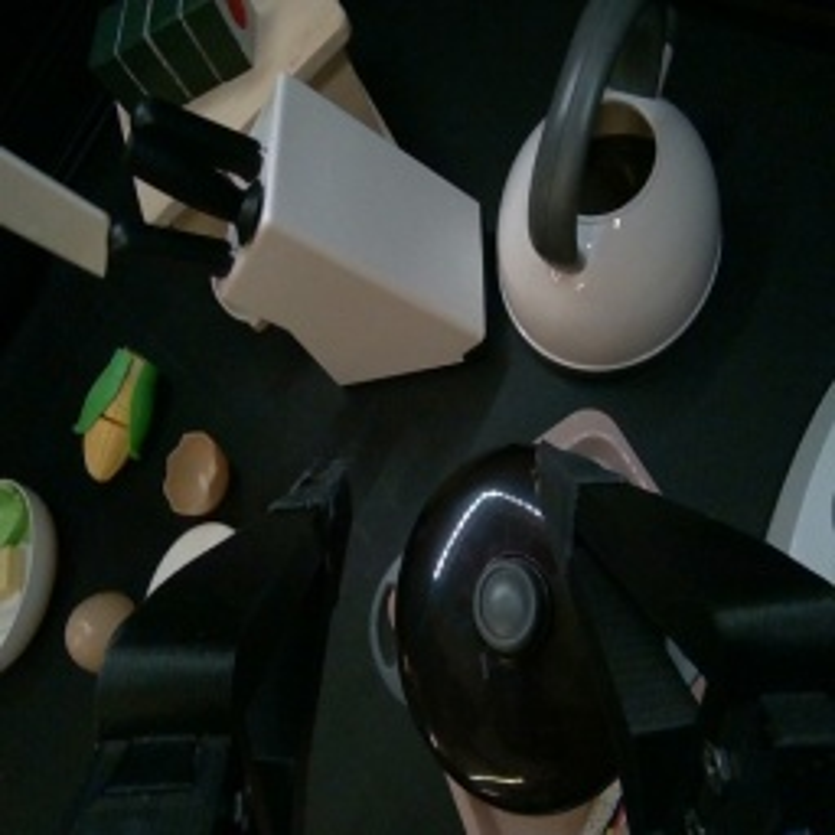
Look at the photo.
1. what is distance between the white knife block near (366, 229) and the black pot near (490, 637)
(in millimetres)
About 156 millimetres.
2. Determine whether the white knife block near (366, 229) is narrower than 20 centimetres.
Yes.
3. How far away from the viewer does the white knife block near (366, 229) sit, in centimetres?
About 25.5 centimetres.
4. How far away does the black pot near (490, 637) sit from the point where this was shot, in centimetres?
About 19.2 centimetres.
